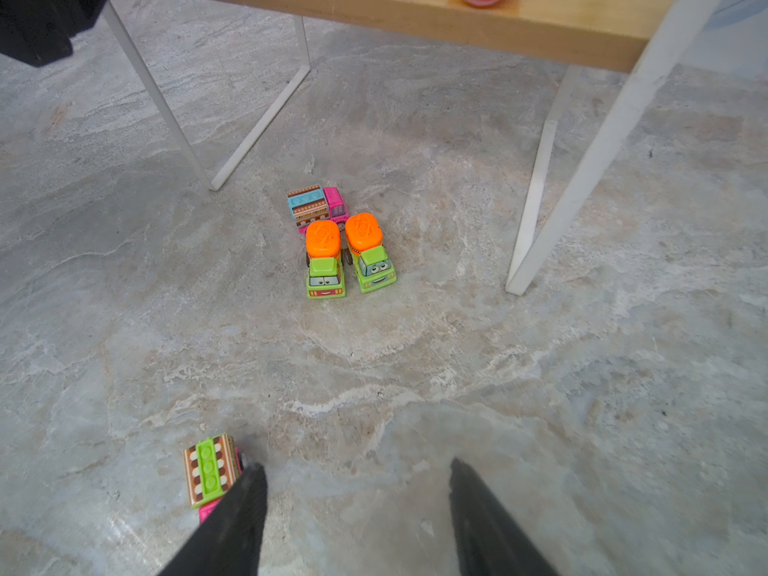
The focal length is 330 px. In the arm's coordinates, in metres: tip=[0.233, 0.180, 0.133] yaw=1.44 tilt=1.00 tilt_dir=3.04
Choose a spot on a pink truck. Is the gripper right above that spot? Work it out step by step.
Pink truck: at (312, 202)
Where the gripper would land: (364, 489)
Error right in the picture ≈ -0.038 m
Error up in the picture ≈ 0.189 m
Picture right, in the arm's axes = (cos(yaw), sin(yaw)) = (cos(1.44), sin(1.44)) = (0.130, 0.991)
Picture up, in the arm's axes = (-sin(yaw), cos(yaw)) = (-0.991, 0.130)
Move = error right × picture right + error up × picture up = -0.038 × (0.130, 0.991) + 0.189 × (-0.991, 0.130) = (-0.192, -0.013) m
Goal = tip + move = (0.233, 0.180) + (-0.192, -0.013) = (0.041, 0.167) m
Length of the move = √((-0.192)² + (-0.013)²) = 0.192 m
Lined up (within 0.02 m)? 0.192 ≥ 0.02, so no
